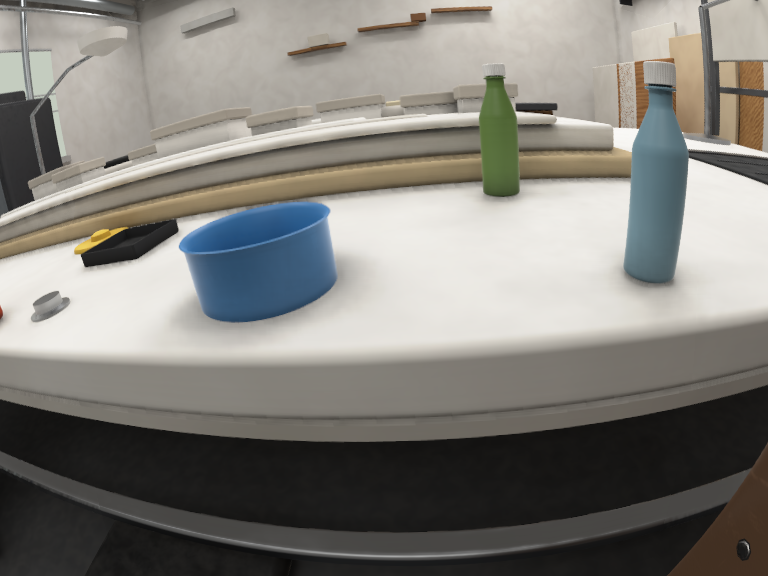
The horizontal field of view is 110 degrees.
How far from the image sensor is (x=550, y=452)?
3.300ft

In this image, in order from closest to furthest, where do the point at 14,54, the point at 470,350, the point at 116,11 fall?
the point at 470,350 → the point at 14,54 → the point at 116,11

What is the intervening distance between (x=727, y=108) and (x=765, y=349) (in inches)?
168.22

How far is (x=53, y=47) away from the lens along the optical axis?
3362 mm

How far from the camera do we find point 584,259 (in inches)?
11.91

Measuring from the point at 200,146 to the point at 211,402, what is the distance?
3.525 feet

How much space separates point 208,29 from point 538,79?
17.477 ft

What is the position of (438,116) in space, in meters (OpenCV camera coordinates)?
(0.109, -0.344, 0.744)

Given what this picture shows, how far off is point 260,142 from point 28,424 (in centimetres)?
177.6

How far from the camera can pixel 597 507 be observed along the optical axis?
2.641ft

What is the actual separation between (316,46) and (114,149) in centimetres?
351.2

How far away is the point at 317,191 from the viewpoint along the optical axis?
0.635 metres

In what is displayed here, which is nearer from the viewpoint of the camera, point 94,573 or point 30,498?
point 94,573

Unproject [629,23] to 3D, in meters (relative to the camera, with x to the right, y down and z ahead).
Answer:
(3.649, -3.932, 4.205)

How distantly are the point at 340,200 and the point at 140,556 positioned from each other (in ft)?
3.184

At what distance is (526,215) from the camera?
426mm

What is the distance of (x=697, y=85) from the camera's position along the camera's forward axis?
2949 millimetres

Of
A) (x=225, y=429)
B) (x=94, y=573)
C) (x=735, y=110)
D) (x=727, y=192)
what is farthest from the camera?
(x=735, y=110)

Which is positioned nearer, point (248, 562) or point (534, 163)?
point (534, 163)

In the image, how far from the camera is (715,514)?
2.156 feet

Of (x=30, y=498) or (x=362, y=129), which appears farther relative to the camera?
(x=30, y=498)

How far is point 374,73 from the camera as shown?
5.376 m

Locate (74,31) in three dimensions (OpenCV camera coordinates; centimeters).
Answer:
(-448.2, -371.5, 366.3)
